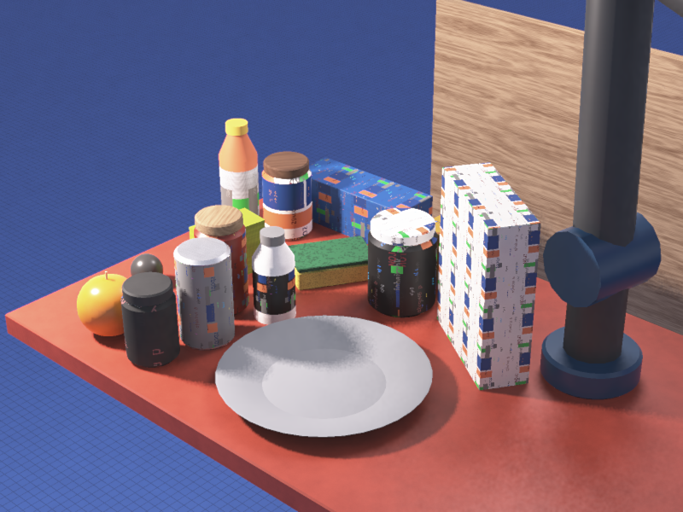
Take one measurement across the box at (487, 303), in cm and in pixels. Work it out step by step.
Physical size ≈ 25.7 cm
Edge pixels: (484, 389), (492, 166)
Size in the image = √((492 − 484)² + (389 − 166)²) = 223 px
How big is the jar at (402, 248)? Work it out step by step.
Physical size ≈ 13.6 cm
Edge pixels: (402, 207), (402, 317)
Size in the image = 317 − 207 = 110 px
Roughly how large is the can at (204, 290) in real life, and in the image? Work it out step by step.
Physical size ≈ 13.5 cm
Edge pixels: (200, 237), (209, 350)
Size in the image = √((209 − 200)² + (350 − 237)²) = 113 px
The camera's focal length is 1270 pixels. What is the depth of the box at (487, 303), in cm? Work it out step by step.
Distance from the camera = focal length × physical size / size in the image = 1270 × 25.7 / 223 = 146.4 cm
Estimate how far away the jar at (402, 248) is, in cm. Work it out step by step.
Distance from the camera = focal length × physical size / size in the image = 1270 × 13.6 / 110 = 157.0 cm
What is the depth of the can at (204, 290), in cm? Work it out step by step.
Distance from the camera = focal length × physical size / size in the image = 1270 × 13.5 / 113 = 151.7 cm
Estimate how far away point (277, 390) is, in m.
1.431
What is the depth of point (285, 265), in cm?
152.7
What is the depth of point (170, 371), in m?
1.472
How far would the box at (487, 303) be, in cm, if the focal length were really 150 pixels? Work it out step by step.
Distance from the camera = focal length × physical size / size in the image = 150 × 25.7 / 223 = 17.3 cm
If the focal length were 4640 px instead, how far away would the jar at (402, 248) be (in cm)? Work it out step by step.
Distance from the camera = focal length × physical size / size in the image = 4640 × 13.6 / 110 = 573.7 cm
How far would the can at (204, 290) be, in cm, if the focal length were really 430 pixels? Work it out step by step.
Distance from the camera = focal length × physical size / size in the image = 430 × 13.5 / 113 = 51.4 cm
